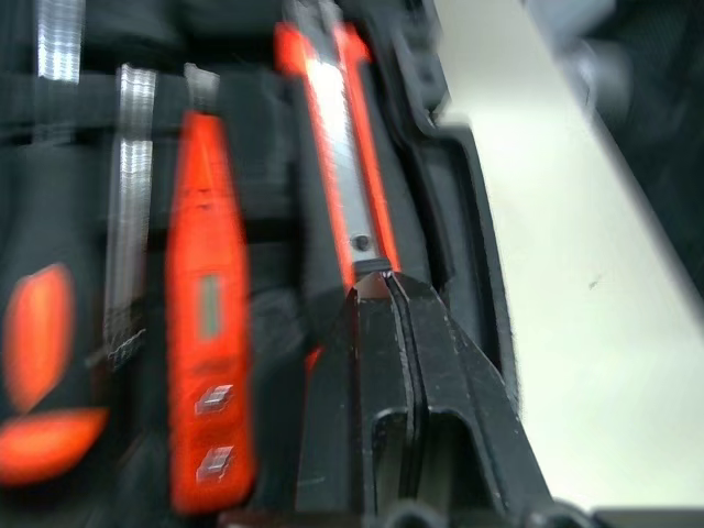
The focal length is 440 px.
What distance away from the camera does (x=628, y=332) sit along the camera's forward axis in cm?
13.6

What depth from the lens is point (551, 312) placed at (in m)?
0.135

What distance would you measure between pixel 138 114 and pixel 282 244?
0.175ft

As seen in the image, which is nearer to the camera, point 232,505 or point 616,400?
point 232,505

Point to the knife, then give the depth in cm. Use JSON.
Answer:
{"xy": [343, 154], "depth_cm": 12.8}

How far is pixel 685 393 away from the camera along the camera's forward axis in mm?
131

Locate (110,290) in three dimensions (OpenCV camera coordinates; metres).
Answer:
(-0.056, 0.006, 0.100)

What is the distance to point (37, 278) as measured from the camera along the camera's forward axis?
96 mm

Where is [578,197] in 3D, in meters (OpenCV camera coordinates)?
(0.081, -0.024, 0.154)

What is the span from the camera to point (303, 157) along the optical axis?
0.399 feet

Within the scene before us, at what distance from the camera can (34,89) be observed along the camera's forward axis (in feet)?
0.382

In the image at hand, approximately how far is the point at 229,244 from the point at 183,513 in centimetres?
6.1

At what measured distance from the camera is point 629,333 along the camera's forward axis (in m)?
0.136

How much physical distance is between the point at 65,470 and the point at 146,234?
5.6 centimetres

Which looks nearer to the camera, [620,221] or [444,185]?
[444,185]

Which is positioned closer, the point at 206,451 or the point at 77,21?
the point at 206,451

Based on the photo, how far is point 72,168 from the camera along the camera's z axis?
0.109 metres
